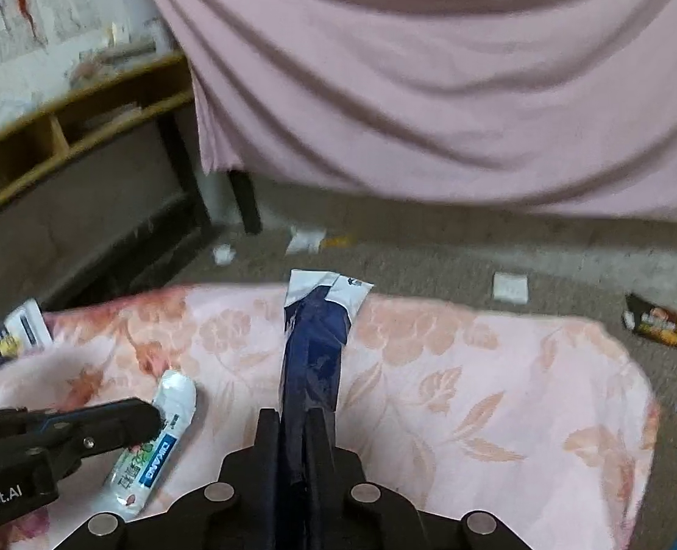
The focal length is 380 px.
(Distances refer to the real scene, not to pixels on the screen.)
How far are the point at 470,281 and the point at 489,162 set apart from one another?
1.094 feet

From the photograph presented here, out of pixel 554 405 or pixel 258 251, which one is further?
pixel 258 251

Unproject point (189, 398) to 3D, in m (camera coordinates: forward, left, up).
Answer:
(0.161, 0.071, -0.058)

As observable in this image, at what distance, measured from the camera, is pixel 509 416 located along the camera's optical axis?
0.453 feet

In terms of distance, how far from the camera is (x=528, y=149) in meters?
0.710

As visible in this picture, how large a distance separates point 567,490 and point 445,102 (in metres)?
0.804

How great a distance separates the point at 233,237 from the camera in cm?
134.5

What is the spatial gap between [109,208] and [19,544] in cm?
127.4

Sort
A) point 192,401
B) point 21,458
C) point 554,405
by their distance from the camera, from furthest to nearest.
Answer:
point 192,401 > point 554,405 > point 21,458

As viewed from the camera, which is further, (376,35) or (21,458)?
(376,35)

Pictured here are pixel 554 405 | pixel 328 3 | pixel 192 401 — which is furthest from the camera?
pixel 328 3

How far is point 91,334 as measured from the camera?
235 mm

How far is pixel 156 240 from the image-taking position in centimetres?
127.6

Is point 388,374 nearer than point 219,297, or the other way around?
point 388,374

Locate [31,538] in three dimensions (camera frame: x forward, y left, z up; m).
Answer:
(0.098, 0.142, -0.122)

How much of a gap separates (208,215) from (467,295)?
3.406ft

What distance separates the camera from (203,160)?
3.420 feet

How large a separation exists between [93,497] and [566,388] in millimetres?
228

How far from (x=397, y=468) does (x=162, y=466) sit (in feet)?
0.339

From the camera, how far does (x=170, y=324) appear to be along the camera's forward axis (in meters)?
0.226

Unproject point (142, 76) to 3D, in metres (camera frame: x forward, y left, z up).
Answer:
(0.879, 0.539, 0.606)

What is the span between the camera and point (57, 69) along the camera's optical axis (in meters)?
0.818

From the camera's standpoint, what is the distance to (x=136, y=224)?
1.236 meters
